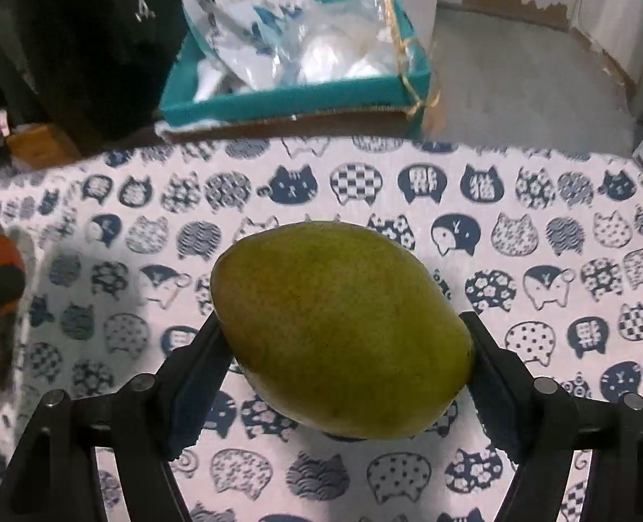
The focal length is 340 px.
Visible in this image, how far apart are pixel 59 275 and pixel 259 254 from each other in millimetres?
267

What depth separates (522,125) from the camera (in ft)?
2.53

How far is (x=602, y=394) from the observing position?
17.3 centimetres

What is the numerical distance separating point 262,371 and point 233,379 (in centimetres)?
15.0

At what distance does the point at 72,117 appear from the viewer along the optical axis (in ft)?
1.48

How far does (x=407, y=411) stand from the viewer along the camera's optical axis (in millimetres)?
83

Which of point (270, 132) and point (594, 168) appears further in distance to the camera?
point (270, 132)

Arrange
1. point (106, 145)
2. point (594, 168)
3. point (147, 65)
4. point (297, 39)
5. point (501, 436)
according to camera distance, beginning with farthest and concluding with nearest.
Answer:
point (106, 145), point (147, 65), point (297, 39), point (594, 168), point (501, 436)

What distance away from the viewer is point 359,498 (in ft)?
0.58

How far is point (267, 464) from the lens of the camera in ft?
0.64

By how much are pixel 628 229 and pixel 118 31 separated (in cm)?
76.0

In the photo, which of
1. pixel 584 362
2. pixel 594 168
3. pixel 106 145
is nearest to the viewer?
pixel 584 362

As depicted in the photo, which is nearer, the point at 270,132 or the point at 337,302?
the point at 337,302

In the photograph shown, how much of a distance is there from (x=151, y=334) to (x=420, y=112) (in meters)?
0.39

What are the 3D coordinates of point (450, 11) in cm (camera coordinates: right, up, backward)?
(54.1, 106.1, -109.1)

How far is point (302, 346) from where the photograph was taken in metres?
0.08

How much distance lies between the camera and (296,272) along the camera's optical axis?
0.09m

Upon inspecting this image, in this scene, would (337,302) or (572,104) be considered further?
(572,104)

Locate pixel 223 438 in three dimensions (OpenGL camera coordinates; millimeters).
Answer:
(-68, -123, -205)

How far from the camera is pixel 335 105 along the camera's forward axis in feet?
1.24

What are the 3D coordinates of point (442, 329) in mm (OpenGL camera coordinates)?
(32, -19, -87)

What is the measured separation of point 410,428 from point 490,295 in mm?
173
